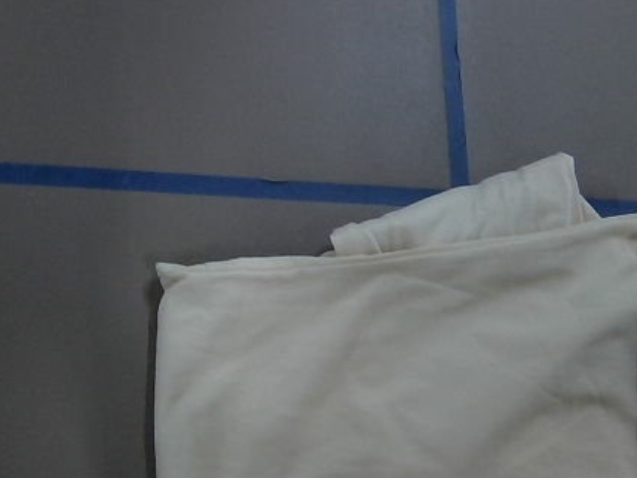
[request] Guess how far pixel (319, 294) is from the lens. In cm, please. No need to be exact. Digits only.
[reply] 30
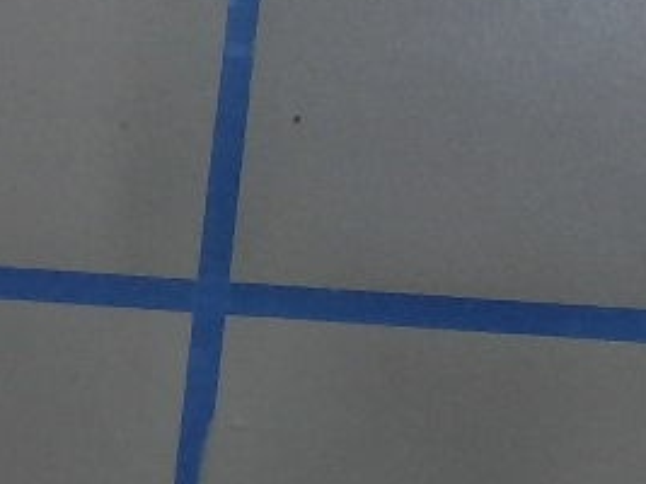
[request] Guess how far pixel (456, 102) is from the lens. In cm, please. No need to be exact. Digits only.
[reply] 34
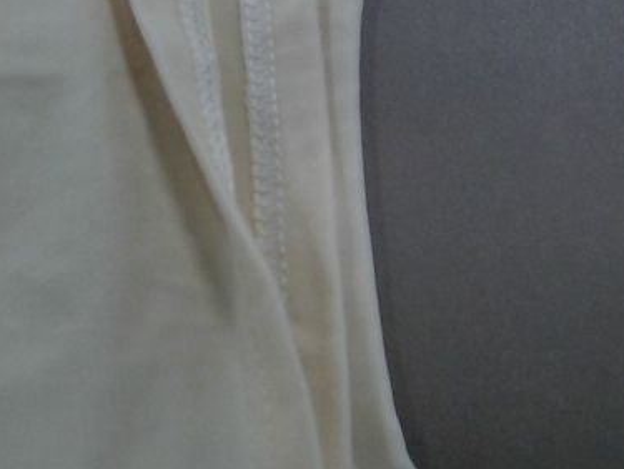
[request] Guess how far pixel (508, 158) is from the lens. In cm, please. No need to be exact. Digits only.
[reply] 18
